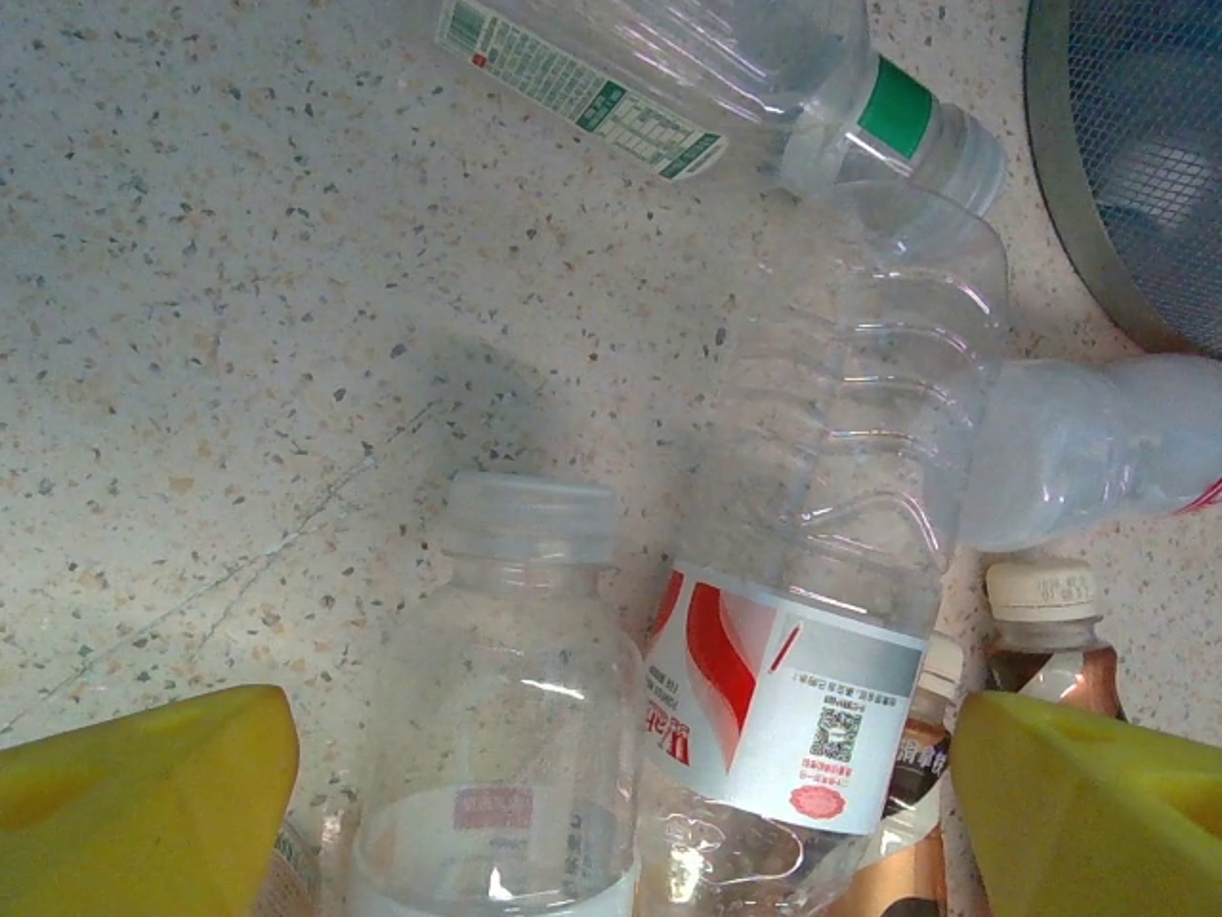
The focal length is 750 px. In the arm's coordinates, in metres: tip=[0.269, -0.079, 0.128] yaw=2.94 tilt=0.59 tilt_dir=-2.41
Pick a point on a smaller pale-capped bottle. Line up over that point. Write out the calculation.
Smaller pale-capped bottle: at (506, 726)
Spot straight below the gripper: (497, 612)
Gap right in the image ≈ 0.000 m
Gap up in the image ≈ -0.024 m
Image right, in the arm's axes = (cos(yaw), sin(yaw)) = (cos(2.94), sin(2.94)) = (-0.980, 0.200)
Image up, in the arm's axes = (-sin(yaw), cos(yaw)) = (-0.200, -0.980)
Move = gap right × image right + gap up × image up = 0.000 × (-0.980, 0.200) + (-0.024) × (-0.200, -0.980) = (0.005, 0.024) m
Goal = tip + move = (0.269, -0.079) + (0.005, 0.024) = (0.274, -0.055) m
Length of the move = √(0.005² + 0.024²) = 0.025 m
Already lined up (within 0.02 m)? 0.025 ≥ 0.02, so no
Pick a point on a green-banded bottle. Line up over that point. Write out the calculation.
Green-banded bottle: at (764, 77)
Spot straight below the gripper: (497, 612)
Gap right in the image ≈ 0.060 m
Gap up in the image ≈ 0.121 m
Image right, in the arm's axes = (cos(yaw), sin(yaw)) = (cos(2.94), sin(2.94)) = (-0.980, 0.200)
Image up, in the arm's axes = (-sin(yaw), cos(yaw)) = (-0.200, -0.980)
Move = gap right × image right + gap up × image up = 0.060 × (-0.980, 0.200) + 0.121 × (-0.200, -0.980) = (-0.083, -0.107) m
Goal = tip + move = (0.269, -0.079) + (-0.083, -0.107) = (0.186, -0.186) m
Length of the move = √((-0.083)² + (-0.107)²) = 0.135 m
Already lined up (within 0.02 m)? 0.135 ≥ 0.02, so no
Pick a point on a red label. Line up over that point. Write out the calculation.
Red label: at (812, 669)
Spot straight below the gripper: (497, 612)
Gap right in the image ≈ 0.068 m
Gap up in the image ≈ -0.015 m
Image right, in the arm's axes = (cos(yaw), sin(yaw)) = (cos(2.94), sin(2.94)) = (-0.980, 0.200)
Image up, in the arm's axes = (-sin(yaw), cos(yaw)) = (-0.200, -0.980)
Move = gap right × image right + gap up × image up = 0.068 × (-0.980, 0.200) + (-0.015) × (-0.200, -0.980) = (-0.064, 0.028) m
Goal = tip + move = (0.269, -0.079) + (-0.064, 0.028) = (0.205, -0.051) m
Length of the move = √((-0.064)² + 0.028²) = 0.070 m
Already lined up (within 0.02 m)? 0.070 ≥ 0.02, so no
